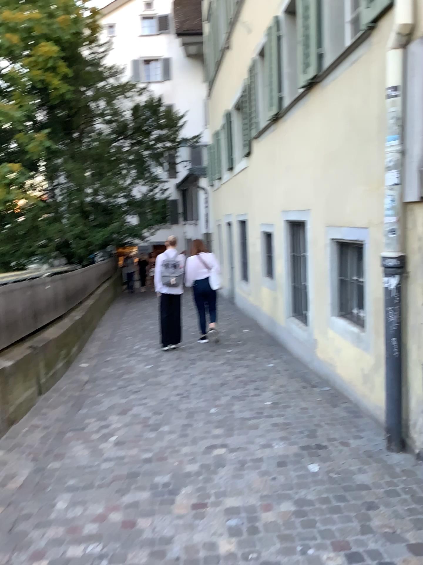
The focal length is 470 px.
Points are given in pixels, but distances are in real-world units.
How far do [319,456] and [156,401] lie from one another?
197 centimetres

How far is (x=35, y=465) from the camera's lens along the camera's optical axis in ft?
11.3

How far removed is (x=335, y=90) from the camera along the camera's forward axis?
4324mm

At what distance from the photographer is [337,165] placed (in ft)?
14.2

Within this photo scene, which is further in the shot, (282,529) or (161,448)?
(161,448)

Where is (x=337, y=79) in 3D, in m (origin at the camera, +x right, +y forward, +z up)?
(1.14, 4.23, 1.77)

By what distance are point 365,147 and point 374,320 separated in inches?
53.4

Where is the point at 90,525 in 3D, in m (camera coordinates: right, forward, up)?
(-0.68, 2.66, -1.41)

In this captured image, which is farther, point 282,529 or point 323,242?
point 323,242

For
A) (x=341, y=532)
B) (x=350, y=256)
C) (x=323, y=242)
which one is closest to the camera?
(x=341, y=532)

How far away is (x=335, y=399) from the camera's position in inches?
173

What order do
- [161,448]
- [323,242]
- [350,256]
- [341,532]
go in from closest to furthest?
[341,532] → [161,448] → [350,256] → [323,242]

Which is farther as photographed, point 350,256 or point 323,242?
point 323,242

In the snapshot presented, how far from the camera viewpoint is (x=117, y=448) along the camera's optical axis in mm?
3674

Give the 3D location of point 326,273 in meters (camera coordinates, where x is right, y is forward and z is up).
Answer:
(1.19, 4.82, 0.03)

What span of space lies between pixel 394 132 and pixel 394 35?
0.59m

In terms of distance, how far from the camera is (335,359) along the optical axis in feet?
15.4

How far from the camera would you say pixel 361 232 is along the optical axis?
389 cm

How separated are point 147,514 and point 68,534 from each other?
17.4 inches

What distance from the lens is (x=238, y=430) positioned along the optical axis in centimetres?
385

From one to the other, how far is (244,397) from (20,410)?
216 cm

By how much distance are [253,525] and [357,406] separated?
1970mm

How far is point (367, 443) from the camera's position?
3.42 m
